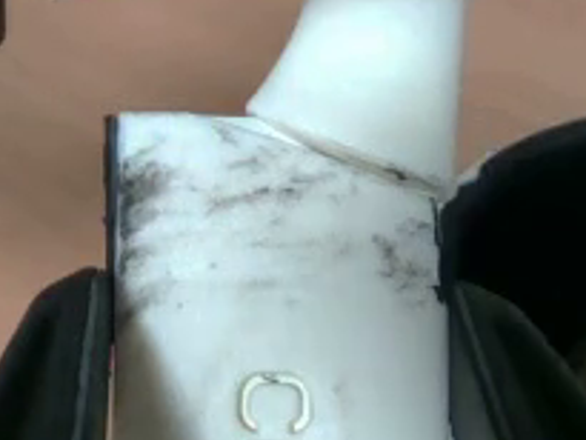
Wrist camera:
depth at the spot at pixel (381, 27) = 0.143 m
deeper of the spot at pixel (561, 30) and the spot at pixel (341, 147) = the spot at pixel (561, 30)
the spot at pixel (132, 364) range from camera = 0.123 m
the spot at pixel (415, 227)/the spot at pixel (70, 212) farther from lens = the spot at pixel (70, 212)
